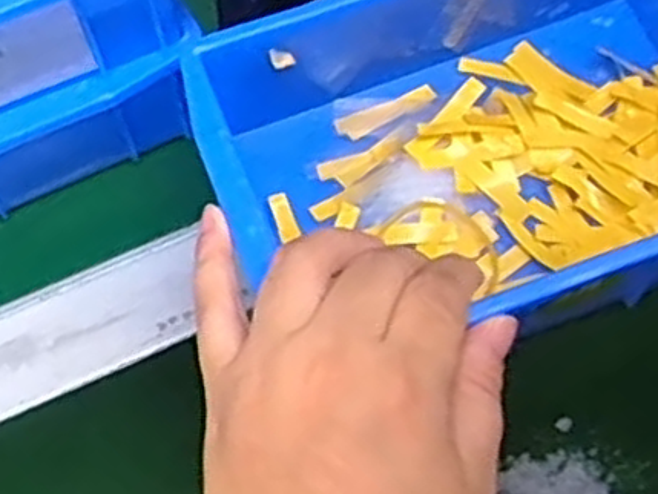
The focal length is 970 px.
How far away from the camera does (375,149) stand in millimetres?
377

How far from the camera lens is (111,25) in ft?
1.036

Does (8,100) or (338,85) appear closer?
(8,100)

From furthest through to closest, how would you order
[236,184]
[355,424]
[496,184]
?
1. [496,184]
2. [236,184]
3. [355,424]

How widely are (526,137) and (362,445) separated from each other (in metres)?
0.166

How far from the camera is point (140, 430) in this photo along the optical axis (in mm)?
344

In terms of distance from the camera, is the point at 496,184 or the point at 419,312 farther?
the point at 496,184

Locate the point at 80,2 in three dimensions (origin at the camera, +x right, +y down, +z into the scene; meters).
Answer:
(-0.079, -0.078, 0.302)

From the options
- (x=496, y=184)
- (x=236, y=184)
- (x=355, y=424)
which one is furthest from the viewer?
(x=496, y=184)

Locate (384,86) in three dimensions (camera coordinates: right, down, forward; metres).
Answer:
(0.022, -0.065, 0.393)

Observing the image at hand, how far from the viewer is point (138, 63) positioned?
0.335m

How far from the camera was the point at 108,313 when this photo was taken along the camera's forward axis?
0.359 metres

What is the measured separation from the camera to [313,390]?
0.259 metres

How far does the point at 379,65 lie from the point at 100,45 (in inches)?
4.60

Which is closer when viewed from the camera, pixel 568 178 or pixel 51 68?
pixel 51 68

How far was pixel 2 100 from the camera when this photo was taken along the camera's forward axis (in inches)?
12.71

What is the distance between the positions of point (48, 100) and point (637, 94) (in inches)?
8.67

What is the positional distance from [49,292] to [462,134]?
0.169m

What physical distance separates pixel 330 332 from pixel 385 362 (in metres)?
0.018

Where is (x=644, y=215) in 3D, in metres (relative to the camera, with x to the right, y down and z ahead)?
(0.114, -0.012, 0.359)

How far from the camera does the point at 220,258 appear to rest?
29.9cm

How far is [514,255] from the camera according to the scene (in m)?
0.358

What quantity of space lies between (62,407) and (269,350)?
11.4 cm
